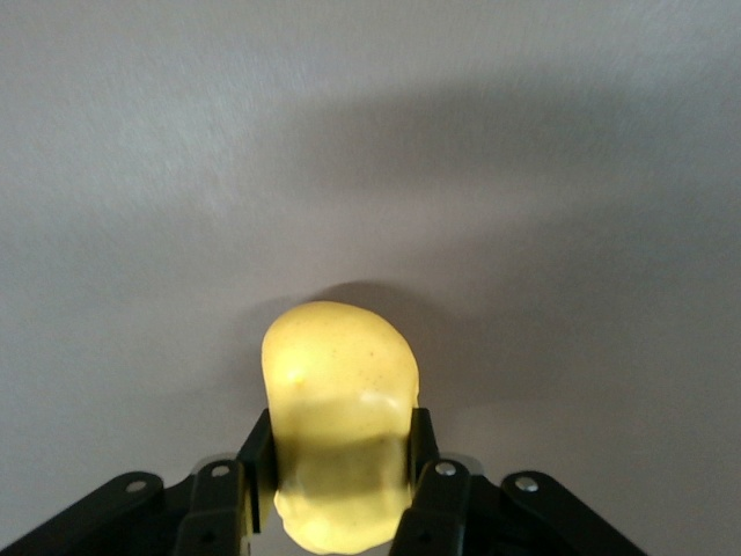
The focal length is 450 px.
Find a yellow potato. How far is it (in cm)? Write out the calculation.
Pixel: (337, 394)
Edges: (271, 427), (410, 427)
Size in pixels = 410 - 271 = 139 px
Physical size ≈ 4.6 cm
Depth = focal length · physical size / size in pixels = 450 · 4.6 / 139 = 14.9 cm
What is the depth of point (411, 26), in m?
0.146
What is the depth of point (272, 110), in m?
0.156
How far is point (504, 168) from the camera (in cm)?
15.9
